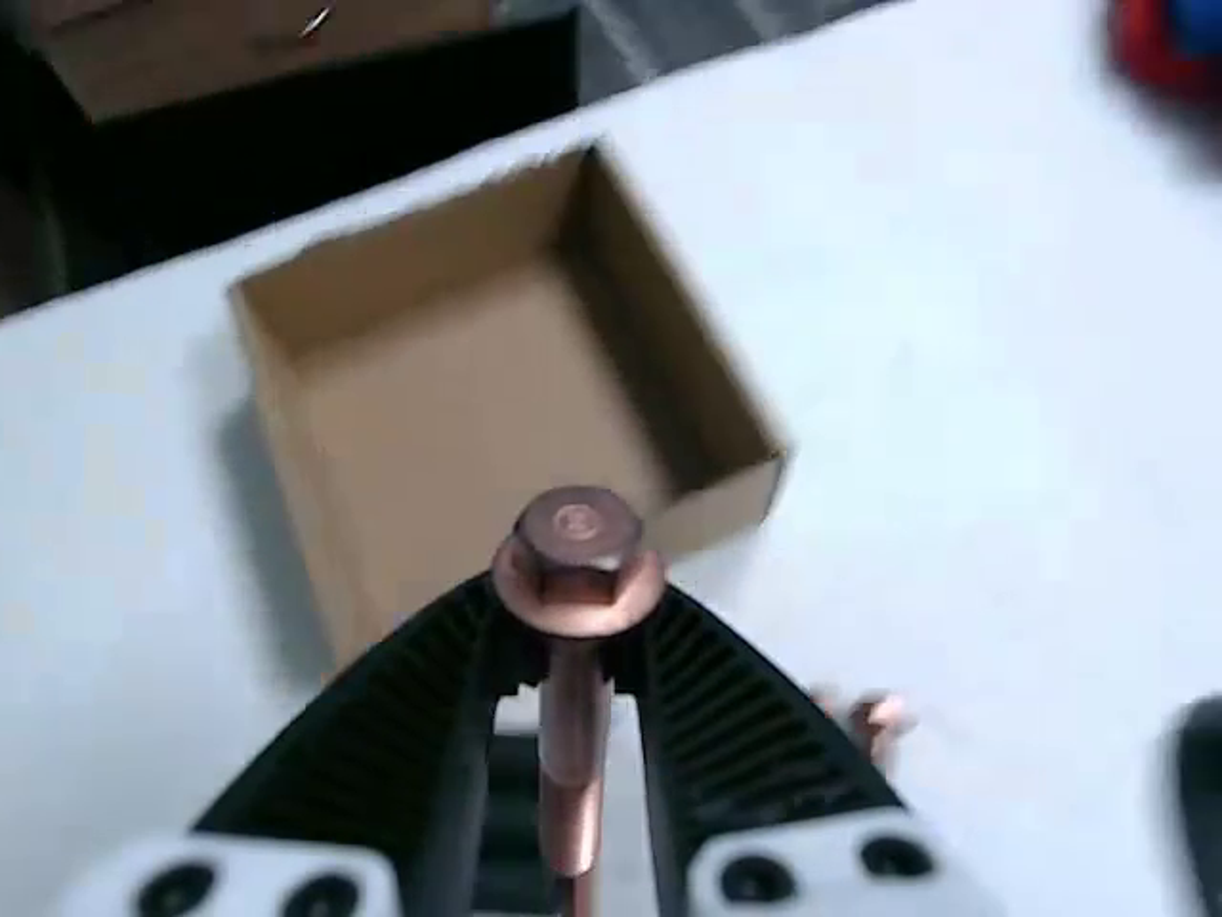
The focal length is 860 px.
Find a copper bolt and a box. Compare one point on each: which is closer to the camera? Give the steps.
Copper bolt: pixel (575, 574), depth: about 11.6 cm
Box: pixel (489, 348), depth: about 39.2 cm
Depths: 11.6 < 39.2
Closer: copper bolt
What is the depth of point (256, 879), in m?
0.07
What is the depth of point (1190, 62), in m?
0.42
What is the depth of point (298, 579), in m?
0.35
